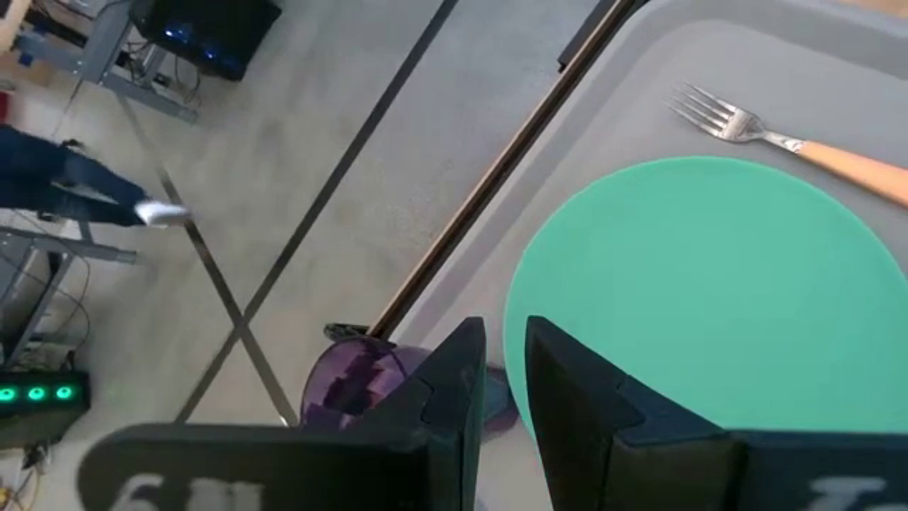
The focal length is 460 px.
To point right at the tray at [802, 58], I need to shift 9.0 inches right and 3.1 inches up.
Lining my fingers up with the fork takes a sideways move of 7.3 inches right.
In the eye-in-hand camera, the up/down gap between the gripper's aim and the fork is 1.5 inches up.
